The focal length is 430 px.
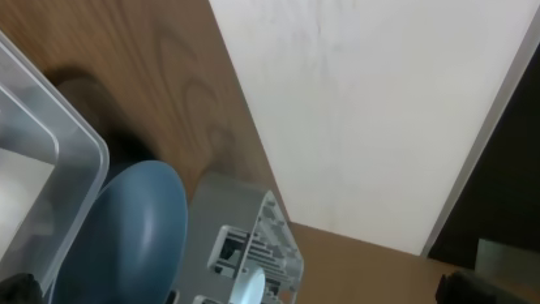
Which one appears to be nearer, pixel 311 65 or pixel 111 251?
pixel 111 251

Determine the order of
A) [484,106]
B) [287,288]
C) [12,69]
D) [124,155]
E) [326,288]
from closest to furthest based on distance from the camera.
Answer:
[12,69]
[124,155]
[484,106]
[287,288]
[326,288]

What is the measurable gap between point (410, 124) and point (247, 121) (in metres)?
0.27

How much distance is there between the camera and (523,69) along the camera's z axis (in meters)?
0.49

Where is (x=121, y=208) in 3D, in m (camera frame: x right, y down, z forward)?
(-0.155, 0.059, 0.434)

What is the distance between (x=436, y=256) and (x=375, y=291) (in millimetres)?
189

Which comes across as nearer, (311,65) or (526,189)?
(311,65)

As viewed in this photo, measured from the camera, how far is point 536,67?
49.7 cm

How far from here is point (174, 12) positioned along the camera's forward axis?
46.0 cm

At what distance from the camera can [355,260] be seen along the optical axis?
1.17 m

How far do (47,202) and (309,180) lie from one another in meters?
0.73

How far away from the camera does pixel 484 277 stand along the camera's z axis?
108.2 cm

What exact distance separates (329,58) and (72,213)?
0.41 metres

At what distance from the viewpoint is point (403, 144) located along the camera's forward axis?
0.70 m

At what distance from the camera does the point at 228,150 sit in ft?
2.27

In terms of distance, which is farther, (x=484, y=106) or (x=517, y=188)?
(x=517, y=188)

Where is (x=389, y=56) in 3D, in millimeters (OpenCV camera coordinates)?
(146, -117, 531)

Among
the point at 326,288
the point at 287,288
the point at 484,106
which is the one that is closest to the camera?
the point at 484,106

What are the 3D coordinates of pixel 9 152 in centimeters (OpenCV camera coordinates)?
(-16.7, 0.0, 26.0)

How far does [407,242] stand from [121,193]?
2.809 feet

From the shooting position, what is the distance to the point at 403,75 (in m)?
0.55

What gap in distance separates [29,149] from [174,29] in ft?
0.84

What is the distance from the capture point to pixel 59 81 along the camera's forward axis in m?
0.33
